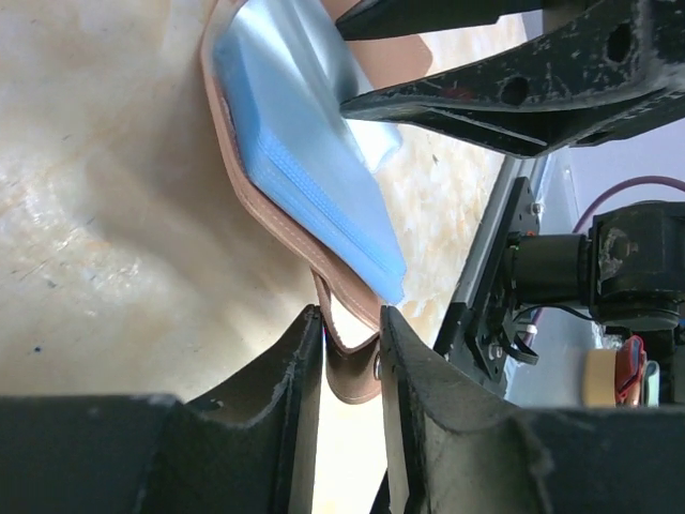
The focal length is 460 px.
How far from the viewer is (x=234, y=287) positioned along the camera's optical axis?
0.17 m

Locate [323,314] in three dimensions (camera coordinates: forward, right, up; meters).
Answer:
(0.144, -0.006, -0.018)

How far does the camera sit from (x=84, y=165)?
127mm

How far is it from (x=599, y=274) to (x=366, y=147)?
0.779 ft

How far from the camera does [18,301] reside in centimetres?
11.4

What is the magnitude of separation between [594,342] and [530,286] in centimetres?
51.9

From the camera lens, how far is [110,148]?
0.436ft

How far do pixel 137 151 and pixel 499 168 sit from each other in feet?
1.12

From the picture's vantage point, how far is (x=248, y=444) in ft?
0.15

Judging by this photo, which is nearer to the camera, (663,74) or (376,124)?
(663,74)

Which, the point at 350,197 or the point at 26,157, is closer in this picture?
the point at 26,157

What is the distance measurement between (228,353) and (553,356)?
0.50m

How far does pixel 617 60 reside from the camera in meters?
0.10

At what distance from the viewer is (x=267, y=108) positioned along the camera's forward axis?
13.5 cm

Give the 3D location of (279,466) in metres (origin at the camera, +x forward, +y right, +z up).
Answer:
(0.063, -0.009, -0.029)

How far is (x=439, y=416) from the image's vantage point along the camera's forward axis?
0.06 metres

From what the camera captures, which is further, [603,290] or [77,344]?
[603,290]

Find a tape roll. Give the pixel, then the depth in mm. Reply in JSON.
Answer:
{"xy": [599, 377], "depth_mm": 668}
